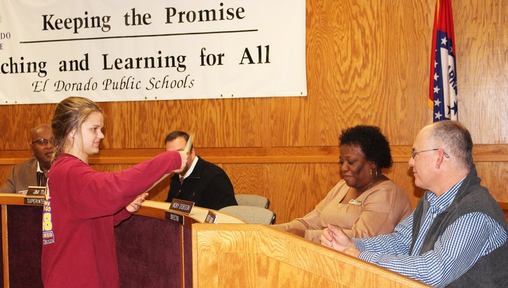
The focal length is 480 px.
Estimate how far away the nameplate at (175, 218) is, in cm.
242.8
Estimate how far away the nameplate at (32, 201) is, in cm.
315.6
